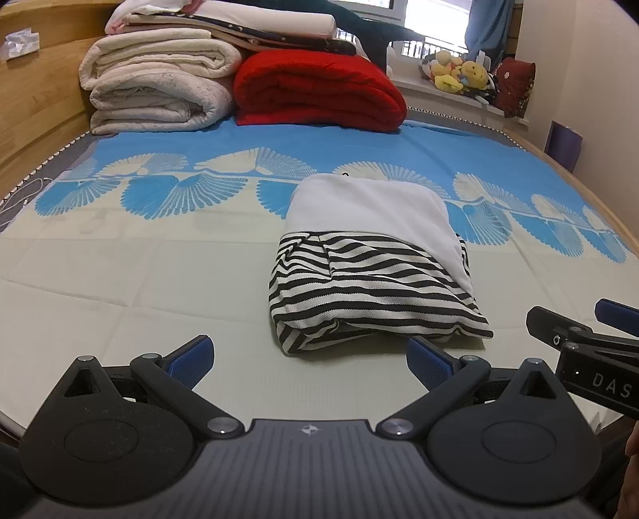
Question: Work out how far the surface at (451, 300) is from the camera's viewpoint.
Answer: 296 mm

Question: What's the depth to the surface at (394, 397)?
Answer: 270 mm

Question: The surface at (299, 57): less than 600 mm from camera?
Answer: No

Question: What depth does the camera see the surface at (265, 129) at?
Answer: 827 mm

